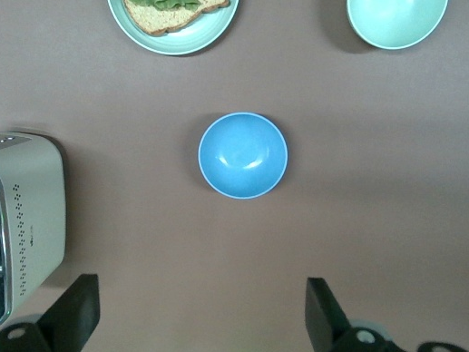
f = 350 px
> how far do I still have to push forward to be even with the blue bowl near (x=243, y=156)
Around 42.4 centimeters to go.
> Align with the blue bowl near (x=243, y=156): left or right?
Right for the blue bowl near (x=243, y=156).
